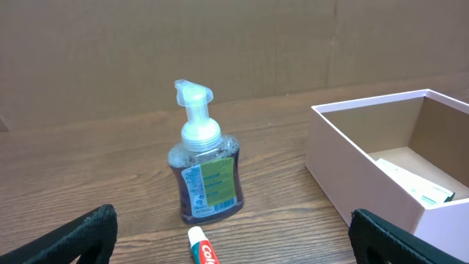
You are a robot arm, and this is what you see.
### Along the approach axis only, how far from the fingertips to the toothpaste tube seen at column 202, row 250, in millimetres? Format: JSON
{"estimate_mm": 95}

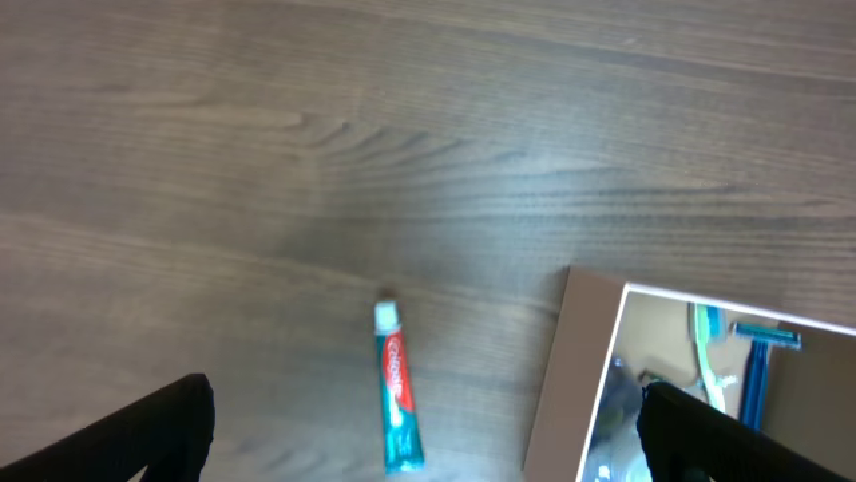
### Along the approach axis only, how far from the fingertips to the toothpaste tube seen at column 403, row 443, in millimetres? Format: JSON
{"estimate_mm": 180}

